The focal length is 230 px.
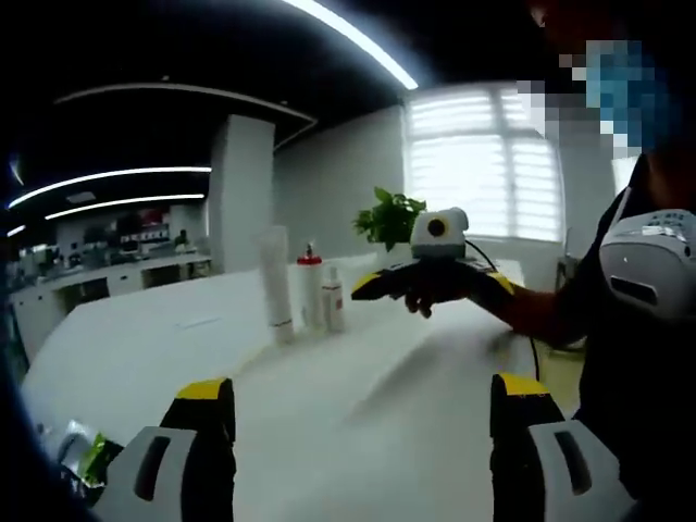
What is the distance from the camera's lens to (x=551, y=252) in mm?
1610

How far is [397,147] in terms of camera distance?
2.434 meters

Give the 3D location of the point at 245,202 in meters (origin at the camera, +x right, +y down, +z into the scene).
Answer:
(-1.409, -0.896, 2.522)

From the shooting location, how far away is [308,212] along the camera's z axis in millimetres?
3446

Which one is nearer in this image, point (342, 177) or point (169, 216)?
point (342, 177)

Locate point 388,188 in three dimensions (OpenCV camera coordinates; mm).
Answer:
(358, -1026, 2598)

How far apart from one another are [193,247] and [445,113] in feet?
16.994

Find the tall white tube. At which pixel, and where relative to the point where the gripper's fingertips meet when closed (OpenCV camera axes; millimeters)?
(276, 285), offset (-124, -34, 218)

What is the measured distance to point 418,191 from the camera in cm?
242.0

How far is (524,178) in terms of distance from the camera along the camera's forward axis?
5.533 feet

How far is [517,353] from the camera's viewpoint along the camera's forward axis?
0.281 metres

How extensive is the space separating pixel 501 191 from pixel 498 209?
18.5cm

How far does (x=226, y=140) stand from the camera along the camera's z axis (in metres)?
2.164

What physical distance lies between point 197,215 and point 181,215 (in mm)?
412

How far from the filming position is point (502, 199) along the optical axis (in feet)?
6.152

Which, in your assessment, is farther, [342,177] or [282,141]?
[282,141]

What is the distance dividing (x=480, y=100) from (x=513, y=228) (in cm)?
149.2

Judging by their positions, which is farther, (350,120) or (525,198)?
(350,120)
